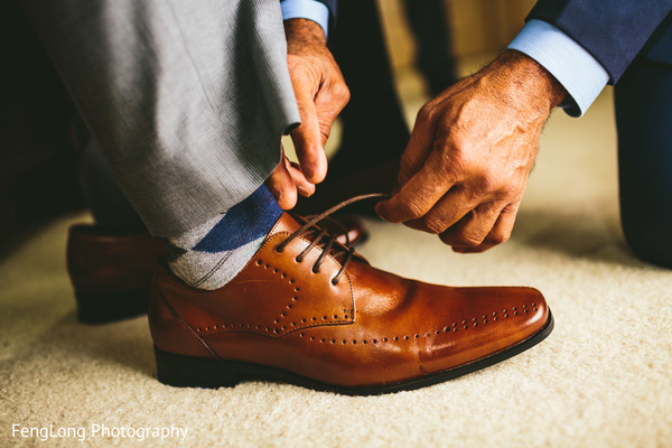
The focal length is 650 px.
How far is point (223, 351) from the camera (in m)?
0.49
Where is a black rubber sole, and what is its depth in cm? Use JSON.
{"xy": [249, 371], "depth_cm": 49.3}
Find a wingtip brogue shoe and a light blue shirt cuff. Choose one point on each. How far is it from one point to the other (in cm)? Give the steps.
Wingtip brogue shoe: at (334, 322), depth ≈ 46.7 cm
Light blue shirt cuff: at (563, 63), depth ≈ 47.5 cm
Offset in the image plane ≈ 25.4 cm
Depth offset = 47.5 − 46.7 = 0.8 cm
Distance = √(offset in the image plane² + depth offset²) = √(25.4² + 0.8²) = 25.4 cm
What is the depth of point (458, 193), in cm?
46.9
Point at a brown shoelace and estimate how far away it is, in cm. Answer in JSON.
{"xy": [327, 238], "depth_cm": 48.8}
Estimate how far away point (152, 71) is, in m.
0.40
